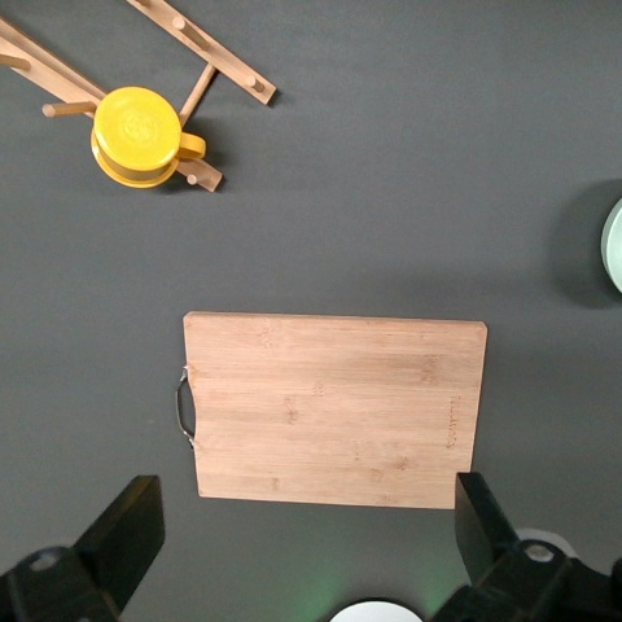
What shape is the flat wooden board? The board is a rectangle with slightly clipped corners.
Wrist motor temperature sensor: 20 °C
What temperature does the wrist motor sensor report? The wrist motor sensor reports 20 °C.
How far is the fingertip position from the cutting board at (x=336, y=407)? 41.2 cm in a straight line.
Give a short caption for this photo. Robot gripper above kitchen items on a grey surface
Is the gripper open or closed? It is open
